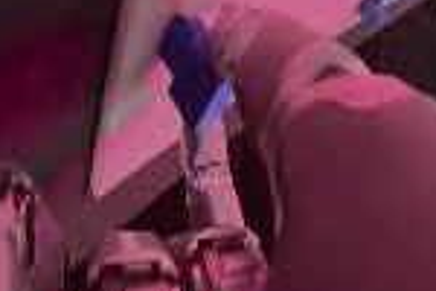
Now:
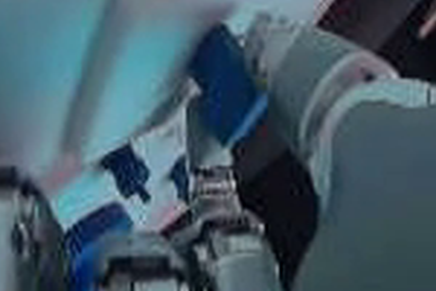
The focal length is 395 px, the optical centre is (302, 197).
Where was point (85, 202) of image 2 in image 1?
out of view
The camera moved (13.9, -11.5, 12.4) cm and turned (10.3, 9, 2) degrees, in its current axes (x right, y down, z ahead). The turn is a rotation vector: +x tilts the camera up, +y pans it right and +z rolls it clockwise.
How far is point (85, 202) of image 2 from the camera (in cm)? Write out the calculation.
Match in image 1: out of view, so can't triangulate
Depth: about 14.9 cm
